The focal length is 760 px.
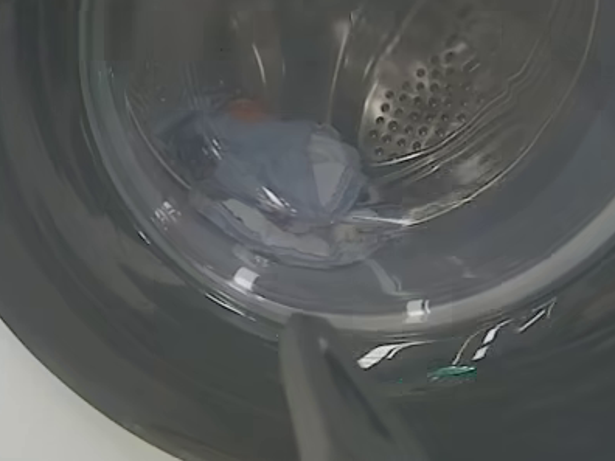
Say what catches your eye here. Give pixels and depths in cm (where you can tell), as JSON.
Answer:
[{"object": "washing machine door", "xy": [30, 53], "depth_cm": 39.3}, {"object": "clothes", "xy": [277, 174]}]

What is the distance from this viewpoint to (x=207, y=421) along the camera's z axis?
46.7 centimetres

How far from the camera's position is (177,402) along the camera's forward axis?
46.2 centimetres

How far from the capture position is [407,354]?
46.9cm

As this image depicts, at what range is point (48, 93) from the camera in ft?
1.330

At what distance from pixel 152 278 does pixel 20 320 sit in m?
0.087

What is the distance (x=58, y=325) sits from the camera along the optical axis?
17.35 inches

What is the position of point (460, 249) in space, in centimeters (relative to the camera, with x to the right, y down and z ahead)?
(9.2, 1.3, 48.9)

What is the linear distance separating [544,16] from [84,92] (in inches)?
9.73

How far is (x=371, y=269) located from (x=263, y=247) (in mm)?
70

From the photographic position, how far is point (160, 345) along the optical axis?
450 mm

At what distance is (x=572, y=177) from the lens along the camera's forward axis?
0.460 m

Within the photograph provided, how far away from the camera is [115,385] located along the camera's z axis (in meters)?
0.458

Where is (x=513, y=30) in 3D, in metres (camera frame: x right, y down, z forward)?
(0.104, -0.103, 0.420)
